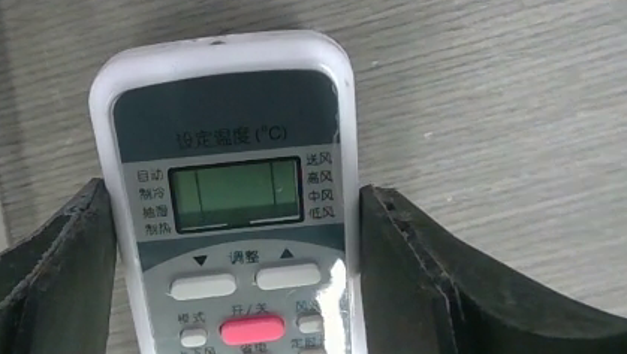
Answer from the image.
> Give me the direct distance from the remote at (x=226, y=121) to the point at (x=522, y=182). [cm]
8.5
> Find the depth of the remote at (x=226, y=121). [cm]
13.0
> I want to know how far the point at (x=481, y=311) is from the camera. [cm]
7.8
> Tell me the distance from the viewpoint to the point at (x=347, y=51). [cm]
15.5
